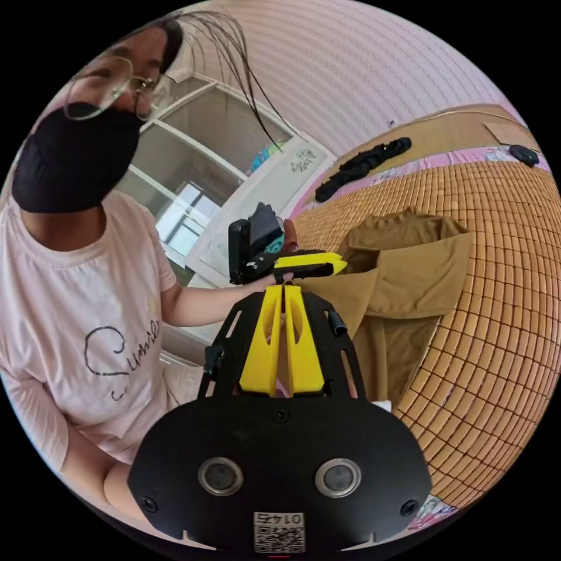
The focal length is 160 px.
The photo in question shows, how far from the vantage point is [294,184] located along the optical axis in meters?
1.429

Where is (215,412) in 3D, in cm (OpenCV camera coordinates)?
(-2.2, 4.3, 4.3)

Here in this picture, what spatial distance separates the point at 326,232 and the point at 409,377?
672mm

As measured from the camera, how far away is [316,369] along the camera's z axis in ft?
0.208

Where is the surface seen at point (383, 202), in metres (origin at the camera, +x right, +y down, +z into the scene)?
(0.405, -0.332, 0.527)

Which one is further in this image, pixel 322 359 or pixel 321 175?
pixel 321 175

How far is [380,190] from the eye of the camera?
586mm

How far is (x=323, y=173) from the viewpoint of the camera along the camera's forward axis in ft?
4.904

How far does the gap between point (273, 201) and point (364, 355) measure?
1.439 meters

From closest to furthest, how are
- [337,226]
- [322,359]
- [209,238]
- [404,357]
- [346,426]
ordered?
[346,426] → [322,359] → [404,357] → [337,226] → [209,238]

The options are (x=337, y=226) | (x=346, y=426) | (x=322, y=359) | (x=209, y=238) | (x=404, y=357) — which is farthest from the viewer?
(x=209, y=238)

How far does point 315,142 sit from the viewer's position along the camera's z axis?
1.447m

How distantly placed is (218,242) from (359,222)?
1089 mm

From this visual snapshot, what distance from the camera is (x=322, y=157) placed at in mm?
1499

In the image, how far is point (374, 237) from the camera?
0.471 m

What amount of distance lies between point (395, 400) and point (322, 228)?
0.779 m

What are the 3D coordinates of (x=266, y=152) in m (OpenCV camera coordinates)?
(-0.168, -1.473, 1.456)

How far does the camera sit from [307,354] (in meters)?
0.070

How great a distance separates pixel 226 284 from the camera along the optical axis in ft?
4.445

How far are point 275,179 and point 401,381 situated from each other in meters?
1.665

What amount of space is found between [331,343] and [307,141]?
7.096ft

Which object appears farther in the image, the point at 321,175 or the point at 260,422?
the point at 321,175

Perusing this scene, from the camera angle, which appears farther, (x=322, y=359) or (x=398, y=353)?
(x=398, y=353)
